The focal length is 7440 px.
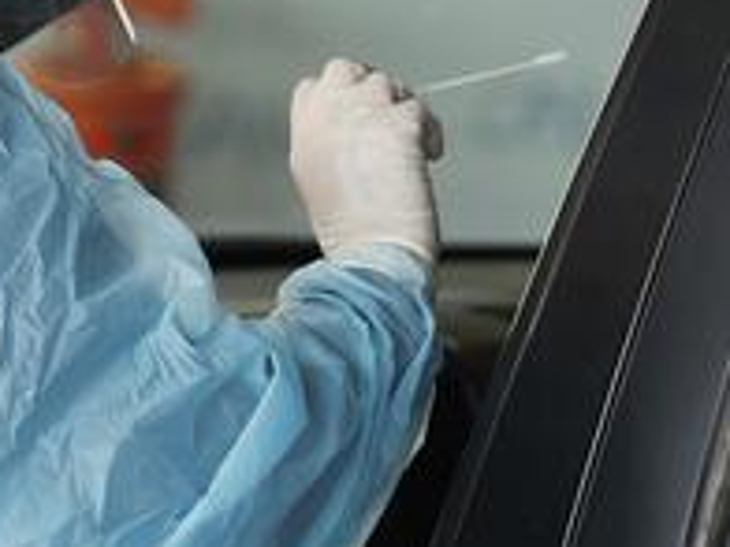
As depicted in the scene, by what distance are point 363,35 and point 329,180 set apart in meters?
4.96

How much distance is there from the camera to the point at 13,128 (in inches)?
168

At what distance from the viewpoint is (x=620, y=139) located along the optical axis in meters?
4.51

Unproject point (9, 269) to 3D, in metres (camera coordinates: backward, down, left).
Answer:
(-4.15, 0.00, 0.20)

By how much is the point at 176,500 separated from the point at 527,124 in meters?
2.35

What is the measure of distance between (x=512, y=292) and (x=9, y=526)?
2198 millimetres

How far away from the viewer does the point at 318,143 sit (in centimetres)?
459

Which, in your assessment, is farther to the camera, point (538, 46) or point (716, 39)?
point (538, 46)

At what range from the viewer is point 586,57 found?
6.19 m

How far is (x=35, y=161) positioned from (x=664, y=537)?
0.44 m

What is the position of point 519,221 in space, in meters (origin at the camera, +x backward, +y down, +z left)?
(-7.35, -0.05, -0.15)

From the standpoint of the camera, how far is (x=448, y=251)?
24.0ft

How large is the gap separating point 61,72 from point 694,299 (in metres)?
1.23

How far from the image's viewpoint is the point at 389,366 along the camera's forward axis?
4338 millimetres

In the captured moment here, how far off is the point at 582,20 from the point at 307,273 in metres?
2.76

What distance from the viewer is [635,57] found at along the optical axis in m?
4.55

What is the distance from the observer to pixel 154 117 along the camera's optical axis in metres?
11.1

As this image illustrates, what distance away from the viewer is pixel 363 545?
442cm

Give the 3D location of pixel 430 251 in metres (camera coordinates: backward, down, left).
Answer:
(-4.52, -0.01, -0.04)
